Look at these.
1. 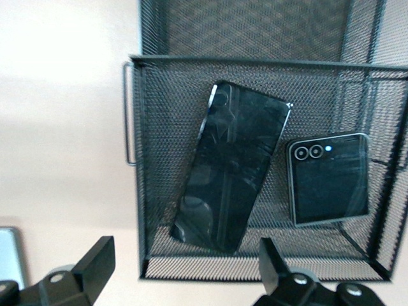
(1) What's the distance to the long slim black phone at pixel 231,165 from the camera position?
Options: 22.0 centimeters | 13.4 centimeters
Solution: 22.0 centimeters
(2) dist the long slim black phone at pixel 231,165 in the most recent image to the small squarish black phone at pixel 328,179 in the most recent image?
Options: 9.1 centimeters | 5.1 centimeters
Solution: 9.1 centimeters
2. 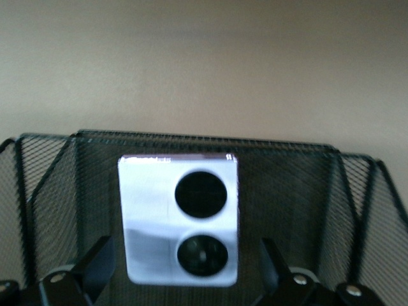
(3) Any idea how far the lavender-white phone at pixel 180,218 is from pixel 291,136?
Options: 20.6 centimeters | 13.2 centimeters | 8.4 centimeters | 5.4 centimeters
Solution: 13.2 centimeters
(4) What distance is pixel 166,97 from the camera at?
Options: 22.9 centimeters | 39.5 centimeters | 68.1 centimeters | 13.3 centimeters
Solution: 22.9 centimeters
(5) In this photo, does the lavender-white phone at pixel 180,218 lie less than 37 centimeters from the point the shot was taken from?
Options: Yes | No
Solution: Yes
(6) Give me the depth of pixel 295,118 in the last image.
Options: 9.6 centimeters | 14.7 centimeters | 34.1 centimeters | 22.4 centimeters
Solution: 22.4 centimeters
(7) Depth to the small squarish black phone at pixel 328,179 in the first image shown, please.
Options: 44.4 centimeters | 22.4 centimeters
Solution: 22.4 centimeters
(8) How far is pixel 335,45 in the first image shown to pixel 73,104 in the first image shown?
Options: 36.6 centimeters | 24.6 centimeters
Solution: 36.6 centimeters
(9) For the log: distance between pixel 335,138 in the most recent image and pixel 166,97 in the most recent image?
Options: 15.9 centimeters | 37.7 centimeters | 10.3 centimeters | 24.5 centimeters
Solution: 15.9 centimeters
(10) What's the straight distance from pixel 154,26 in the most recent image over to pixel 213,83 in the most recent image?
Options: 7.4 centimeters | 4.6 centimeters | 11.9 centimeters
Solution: 7.4 centimeters
